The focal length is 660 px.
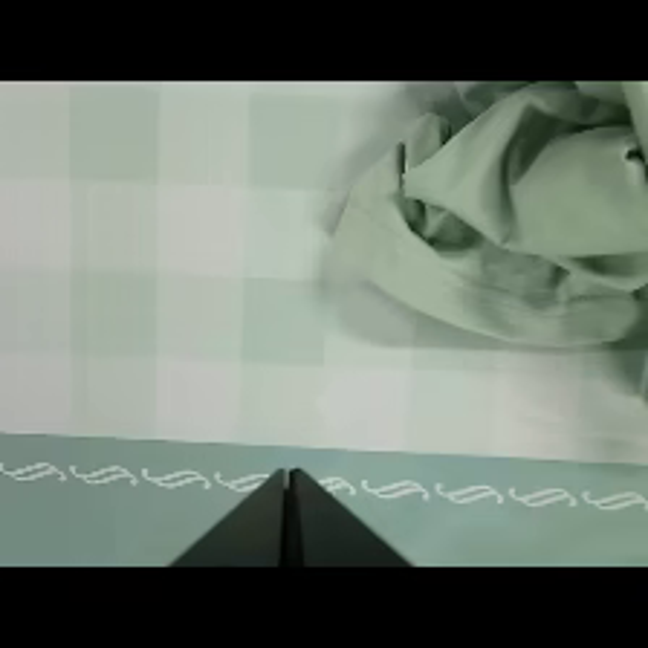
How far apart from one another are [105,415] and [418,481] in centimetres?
16.0

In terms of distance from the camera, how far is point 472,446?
33.0 cm

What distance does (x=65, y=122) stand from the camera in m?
0.306

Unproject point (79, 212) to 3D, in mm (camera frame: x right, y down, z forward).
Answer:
(-95, -70, 314)

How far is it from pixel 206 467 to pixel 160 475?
24 millimetres

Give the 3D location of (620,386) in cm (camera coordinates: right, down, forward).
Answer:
(16.5, 1.3, 32.4)

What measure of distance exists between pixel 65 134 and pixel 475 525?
27.5cm

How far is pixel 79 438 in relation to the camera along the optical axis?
0.334 metres

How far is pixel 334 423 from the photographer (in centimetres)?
33.0

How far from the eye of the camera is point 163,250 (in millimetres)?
317

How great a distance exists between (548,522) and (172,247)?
0.232 meters

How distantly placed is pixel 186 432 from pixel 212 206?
0.112 meters

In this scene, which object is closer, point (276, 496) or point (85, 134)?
point (276, 496)

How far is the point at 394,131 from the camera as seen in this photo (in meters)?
0.304

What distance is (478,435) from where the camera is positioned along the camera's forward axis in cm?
32.9

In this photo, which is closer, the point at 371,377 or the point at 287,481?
the point at 287,481

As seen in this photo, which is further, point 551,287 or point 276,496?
point 551,287

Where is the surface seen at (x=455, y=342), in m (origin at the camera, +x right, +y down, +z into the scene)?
(0.085, -0.008, 0.322)

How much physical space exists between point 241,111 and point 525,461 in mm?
217

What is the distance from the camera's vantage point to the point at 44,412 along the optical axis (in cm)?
33.2

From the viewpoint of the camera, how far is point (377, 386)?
12.84 inches
